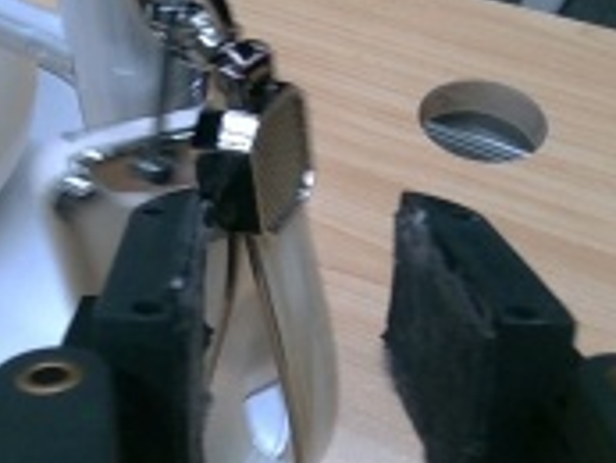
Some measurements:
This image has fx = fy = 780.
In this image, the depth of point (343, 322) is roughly 24.7 cm.
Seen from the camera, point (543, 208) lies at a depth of 28.4 cm.
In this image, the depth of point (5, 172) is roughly 22.8 cm.
